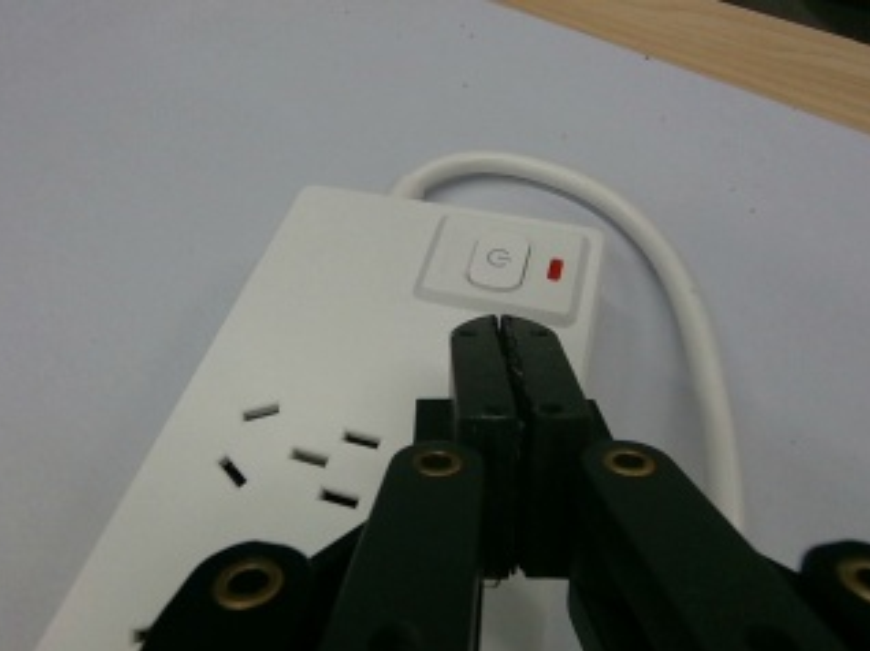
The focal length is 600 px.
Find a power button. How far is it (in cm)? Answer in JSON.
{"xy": [499, 261], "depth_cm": 14.4}
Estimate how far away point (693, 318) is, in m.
0.15
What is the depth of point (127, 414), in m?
0.16
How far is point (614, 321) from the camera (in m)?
0.17
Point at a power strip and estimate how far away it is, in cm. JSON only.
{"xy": [381, 269], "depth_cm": 14.7}
